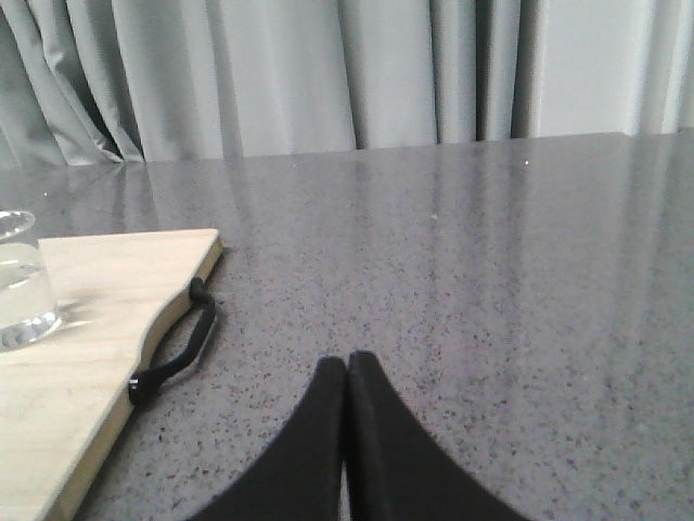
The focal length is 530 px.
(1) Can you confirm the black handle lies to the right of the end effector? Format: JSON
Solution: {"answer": false}
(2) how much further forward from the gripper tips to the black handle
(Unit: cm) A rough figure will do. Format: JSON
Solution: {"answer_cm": 12}
